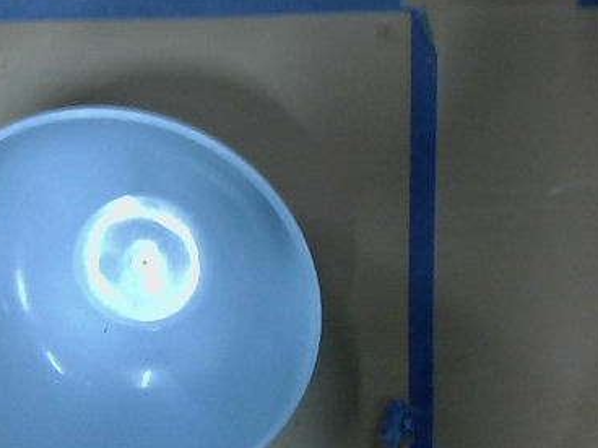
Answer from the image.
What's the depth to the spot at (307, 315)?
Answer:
Around 0.266 m
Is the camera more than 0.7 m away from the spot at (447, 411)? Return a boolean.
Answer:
False
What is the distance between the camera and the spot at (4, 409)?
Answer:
Around 0.282 m
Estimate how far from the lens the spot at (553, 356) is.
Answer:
Around 0.308 m
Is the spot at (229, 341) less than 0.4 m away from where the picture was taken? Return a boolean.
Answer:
True
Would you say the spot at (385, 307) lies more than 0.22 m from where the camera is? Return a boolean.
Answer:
True
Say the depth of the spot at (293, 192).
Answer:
Around 0.290 m
